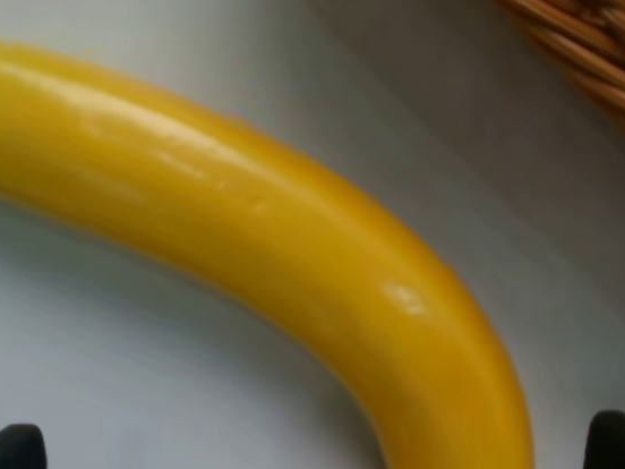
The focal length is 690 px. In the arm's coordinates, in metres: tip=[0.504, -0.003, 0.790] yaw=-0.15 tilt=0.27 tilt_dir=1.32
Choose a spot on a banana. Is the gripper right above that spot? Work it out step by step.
Banana: pixel (280, 241)
Going straight down, the gripper lands at: (301, 348)
Error right in the image ≈ -0.006 m
Error up in the image ≈ 0.027 m
Image right, in the arm's axes = (cos(yaw), sin(yaw)) = (cos(-0.15), sin(-0.15)) = (0.989, -0.149)
Image up, in the arm's axes = (-sin(yaw), cos(yaw)) = (0.149, 0.989)
Move = error right · image right + error up · image up = -0.006 · (0.989, -0.149) + 0.027 · (0.149, 0.989) = (-0.002, 0.028) m
Goal = tip + move = (0.504, -0.003) + (-0.002, 0.028) = (0.502, 0.025) m
Length of the move = √((-0.002)² + 0.028²) = 0.028 m
Lined up (within 0.02 m)? 0.028 ≥ 0.02, so no
